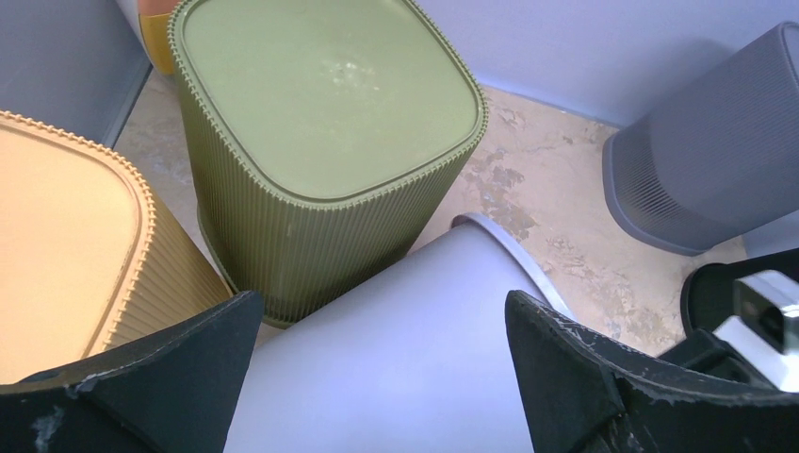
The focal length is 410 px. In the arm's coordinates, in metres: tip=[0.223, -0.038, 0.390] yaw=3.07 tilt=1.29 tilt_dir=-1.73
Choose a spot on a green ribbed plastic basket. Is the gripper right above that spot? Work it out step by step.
Green ribbed plastic basket: pixel (334, 104)
Where the gripper would land: (346, 337)
Error right in the image ≈ -0.019 m
Error up in the image ≈ 0.156 m
Image right, in the arm's axes = (cos(yaw), sin(yaw)) = (cos(3.07), sin(3.07)) = (-0.997, 0.072)
Image up, in the arm's axes = (-sin(yaw), cos(yaw)) = (-0.072, -0.997)
Move = error right × image right + error up × image up = -0.019 × (-0.997, 0.072) + 0.156 × (-0.072, -0.997) = (0.008, -0.157) m
Goal = tip + move = (0.223, -0.038) + (0.008, -0.157) = (0.231, -0.195) m
Distance to move = √(0.008² + (-0.157)²) = 0.157 m
Lined up (within 0.02 m)? 0.157 ≥ 0.02, so no
